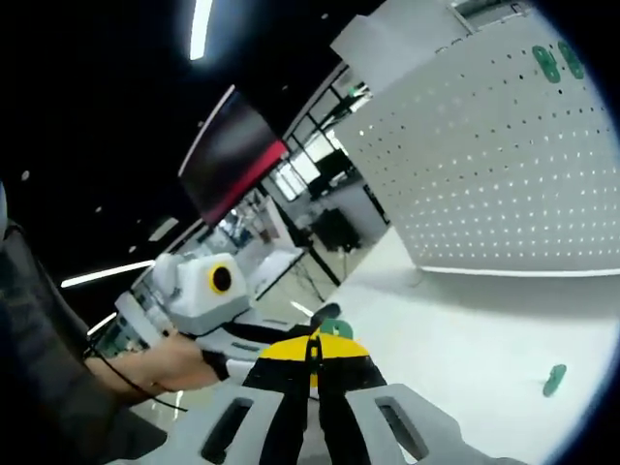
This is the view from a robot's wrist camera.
A straight line from the surface at (378,86) to the surface at (214,258) would be 2.93 m long.
A straight line from the surface at (288,185) to the surface at (416,229) would be 5.44 m long.
A straight line from the surface at (462,102) to the surface at (376,87) would be 2.76 m long.
